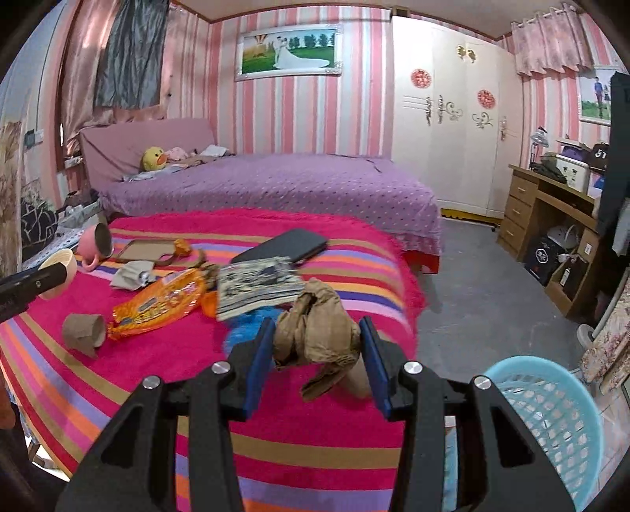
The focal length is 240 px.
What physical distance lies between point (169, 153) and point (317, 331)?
96.93 inches

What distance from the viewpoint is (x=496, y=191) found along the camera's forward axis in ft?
6.656

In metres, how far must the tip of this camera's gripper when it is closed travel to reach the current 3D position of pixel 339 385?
0.097

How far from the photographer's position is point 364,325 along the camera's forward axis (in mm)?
107

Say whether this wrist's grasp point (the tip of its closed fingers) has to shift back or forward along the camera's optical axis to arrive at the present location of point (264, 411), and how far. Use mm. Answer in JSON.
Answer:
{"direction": "forward", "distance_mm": 36}

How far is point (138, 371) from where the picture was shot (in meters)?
0.178

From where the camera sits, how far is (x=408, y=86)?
174.9 centimetres

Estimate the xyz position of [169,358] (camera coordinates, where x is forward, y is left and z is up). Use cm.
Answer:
(20.2, 15.0, -10.2)

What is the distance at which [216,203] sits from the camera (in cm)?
107.7

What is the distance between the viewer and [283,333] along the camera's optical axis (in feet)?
0.344

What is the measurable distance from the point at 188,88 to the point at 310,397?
10.862ft

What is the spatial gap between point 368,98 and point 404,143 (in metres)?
0.871

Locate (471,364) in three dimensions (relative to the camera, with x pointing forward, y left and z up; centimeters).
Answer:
(73.2, -60.5, -41.1)

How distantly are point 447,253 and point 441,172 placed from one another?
1.038 meters

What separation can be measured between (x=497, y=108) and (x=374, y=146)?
157.1 cm

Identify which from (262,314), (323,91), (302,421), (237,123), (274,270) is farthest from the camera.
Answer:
(237,123)

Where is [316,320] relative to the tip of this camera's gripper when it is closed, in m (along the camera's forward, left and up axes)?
(-0.028, 0.001, 0.010)

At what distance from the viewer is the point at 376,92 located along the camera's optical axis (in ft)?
7.541

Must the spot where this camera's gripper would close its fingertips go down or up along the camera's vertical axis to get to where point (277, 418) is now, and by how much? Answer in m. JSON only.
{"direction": "down", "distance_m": 0.090}

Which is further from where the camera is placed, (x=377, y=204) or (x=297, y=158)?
(x=297, y=158)

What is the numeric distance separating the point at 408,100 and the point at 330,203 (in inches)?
66.82

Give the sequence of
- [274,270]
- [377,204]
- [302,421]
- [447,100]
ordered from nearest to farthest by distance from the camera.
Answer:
[302,421]
[274,270]
[377,204]
[447,100]

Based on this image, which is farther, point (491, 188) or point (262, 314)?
point (491, 188)

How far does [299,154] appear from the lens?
221.5cm

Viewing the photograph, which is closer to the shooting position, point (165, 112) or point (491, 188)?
point (165, 112)

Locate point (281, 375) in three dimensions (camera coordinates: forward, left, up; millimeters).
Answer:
(197, 31, -104)

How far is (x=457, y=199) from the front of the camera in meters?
2.179
